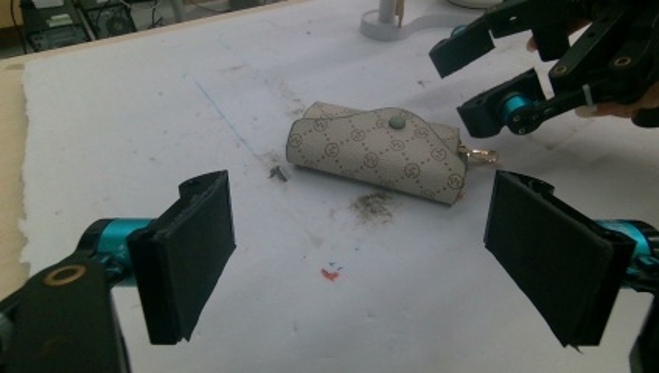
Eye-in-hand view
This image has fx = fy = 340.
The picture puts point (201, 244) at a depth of 8.2 cm.
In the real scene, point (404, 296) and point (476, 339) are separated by 3.6 cm, point to point.
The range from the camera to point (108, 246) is 7.6 cm.
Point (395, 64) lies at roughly 33.3 cm from the camera.
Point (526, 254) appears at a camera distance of 8.7 cm.
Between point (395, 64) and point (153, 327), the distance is 31.9 cm.
